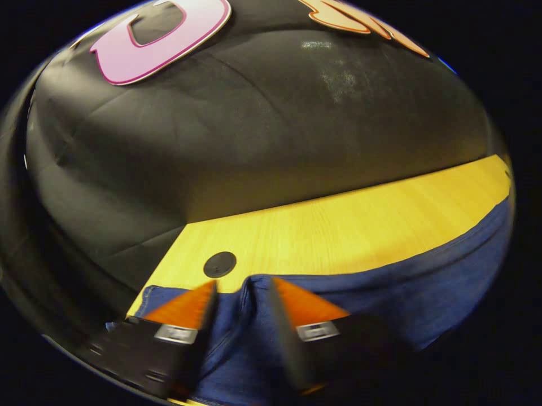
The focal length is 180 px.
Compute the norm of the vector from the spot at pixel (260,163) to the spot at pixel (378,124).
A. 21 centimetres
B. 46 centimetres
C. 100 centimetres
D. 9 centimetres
A
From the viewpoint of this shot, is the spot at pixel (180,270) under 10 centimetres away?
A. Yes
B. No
B
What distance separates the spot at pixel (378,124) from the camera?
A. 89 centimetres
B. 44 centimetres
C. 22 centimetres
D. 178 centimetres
C
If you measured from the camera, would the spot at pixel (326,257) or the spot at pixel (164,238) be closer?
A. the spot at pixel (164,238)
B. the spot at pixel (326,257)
B
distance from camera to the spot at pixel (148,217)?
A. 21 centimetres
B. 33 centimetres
B
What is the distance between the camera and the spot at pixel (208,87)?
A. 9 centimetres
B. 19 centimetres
B
